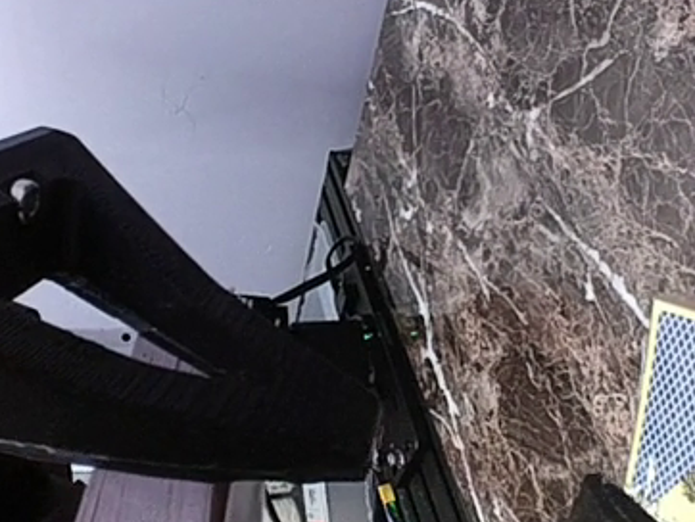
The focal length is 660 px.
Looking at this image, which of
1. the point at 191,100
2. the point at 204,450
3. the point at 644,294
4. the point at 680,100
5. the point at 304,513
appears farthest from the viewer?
the point at 304,513

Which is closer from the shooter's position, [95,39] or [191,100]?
[95,39]

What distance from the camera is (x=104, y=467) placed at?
7.3 centimetres

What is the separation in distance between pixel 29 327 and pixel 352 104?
543 millimetres

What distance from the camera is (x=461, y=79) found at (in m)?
0.366

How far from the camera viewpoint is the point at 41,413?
0.069 m

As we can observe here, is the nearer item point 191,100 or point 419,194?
point 419,194

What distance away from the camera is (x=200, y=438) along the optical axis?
0.074 metres

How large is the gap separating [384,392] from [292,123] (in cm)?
26.4

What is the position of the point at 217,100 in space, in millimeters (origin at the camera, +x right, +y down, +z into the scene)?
(-115, -140, 561)

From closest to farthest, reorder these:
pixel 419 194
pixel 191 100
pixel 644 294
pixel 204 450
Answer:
1. pixel 204 450
2. pixel 644 294
3. pixel 419 194
4. pixel 191 100

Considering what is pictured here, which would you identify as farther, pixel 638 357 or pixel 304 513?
pixel 304 513

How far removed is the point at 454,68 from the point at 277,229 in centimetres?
34.0

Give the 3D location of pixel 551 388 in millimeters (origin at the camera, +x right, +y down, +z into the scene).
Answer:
(93, 59, 287)

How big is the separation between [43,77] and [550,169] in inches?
16.97

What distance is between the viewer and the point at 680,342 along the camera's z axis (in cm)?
18.6

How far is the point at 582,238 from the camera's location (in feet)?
0.867

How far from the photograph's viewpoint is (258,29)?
51.9cm

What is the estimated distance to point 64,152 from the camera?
0.347ft

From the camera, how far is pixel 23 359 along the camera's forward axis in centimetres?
6.7

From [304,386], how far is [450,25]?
0.338m

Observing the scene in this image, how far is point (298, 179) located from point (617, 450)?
452 millimetres

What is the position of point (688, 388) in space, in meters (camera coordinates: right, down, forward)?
(0.104, 0.041, 0.182)
